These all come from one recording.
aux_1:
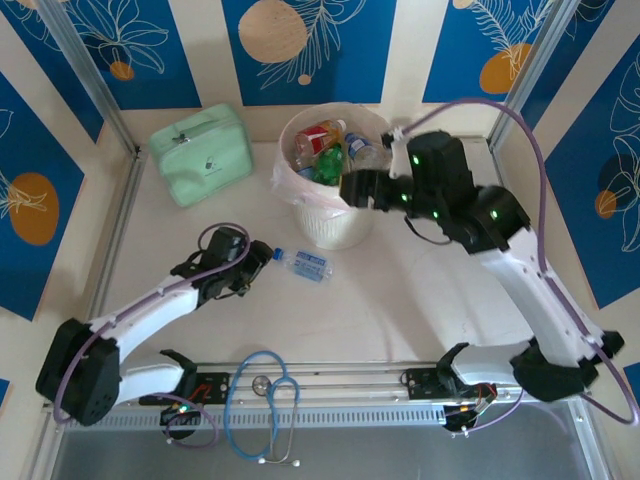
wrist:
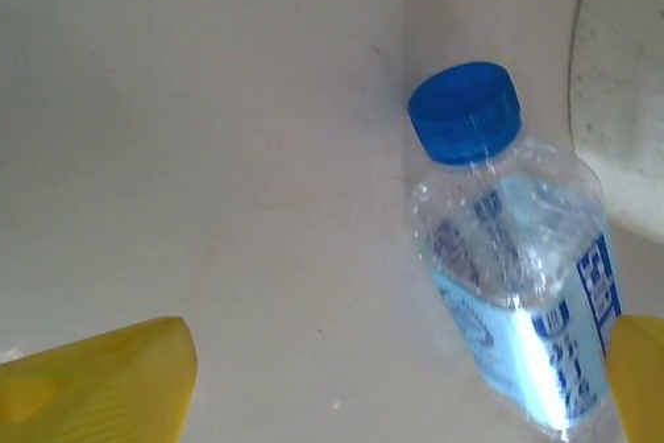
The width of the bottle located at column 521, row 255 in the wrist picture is 7 cm.
